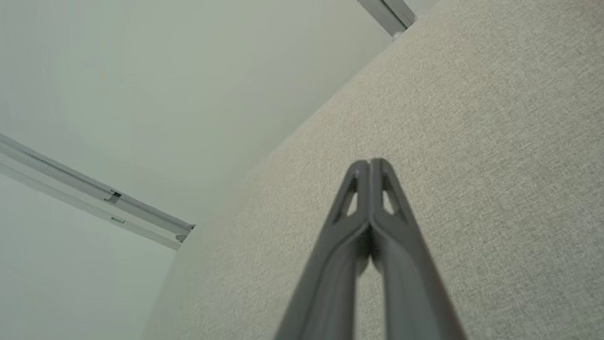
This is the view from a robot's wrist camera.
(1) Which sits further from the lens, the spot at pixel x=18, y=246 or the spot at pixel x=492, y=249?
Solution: the spot at pixel x=18, y=246
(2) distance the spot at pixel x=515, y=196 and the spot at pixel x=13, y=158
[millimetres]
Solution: 1402 mm
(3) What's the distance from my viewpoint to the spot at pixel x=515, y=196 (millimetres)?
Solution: 199 mm
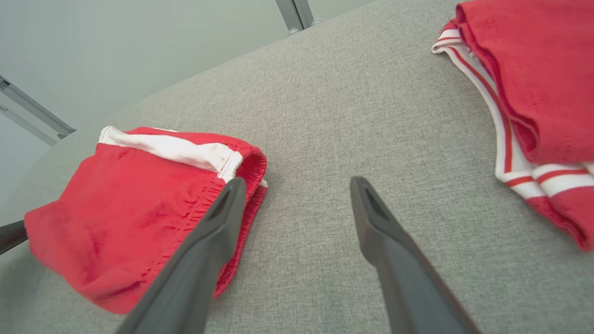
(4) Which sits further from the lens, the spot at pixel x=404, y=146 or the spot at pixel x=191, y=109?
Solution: the spot at pixel x=191, y=109
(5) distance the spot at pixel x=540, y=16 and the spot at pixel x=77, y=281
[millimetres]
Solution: 351 mm
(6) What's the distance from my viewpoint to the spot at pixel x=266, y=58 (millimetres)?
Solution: 363 mm
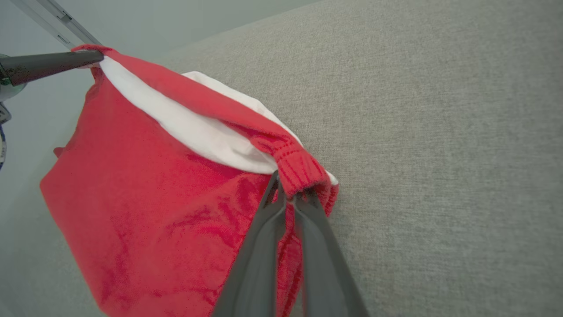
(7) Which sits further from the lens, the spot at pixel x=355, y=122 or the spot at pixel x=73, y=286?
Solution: the spot at pixel x=73, y=286
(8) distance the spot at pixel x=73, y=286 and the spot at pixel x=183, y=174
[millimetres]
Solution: 177 mm
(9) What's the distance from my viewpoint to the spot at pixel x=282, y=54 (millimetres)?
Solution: 241 mm
